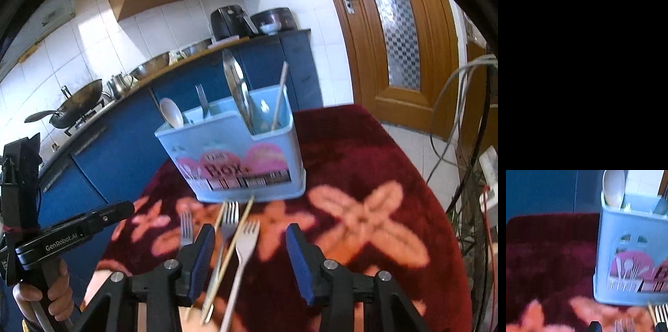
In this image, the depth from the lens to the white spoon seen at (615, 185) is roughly 21 centimetres.
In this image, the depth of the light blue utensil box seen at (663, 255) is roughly 21 centimetres.
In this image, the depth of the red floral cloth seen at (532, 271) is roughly 31 centimetres.
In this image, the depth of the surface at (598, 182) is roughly 115 centimetres.
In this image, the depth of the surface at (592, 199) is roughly 117 centimetres.
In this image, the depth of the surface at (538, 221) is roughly 45 centimetres.
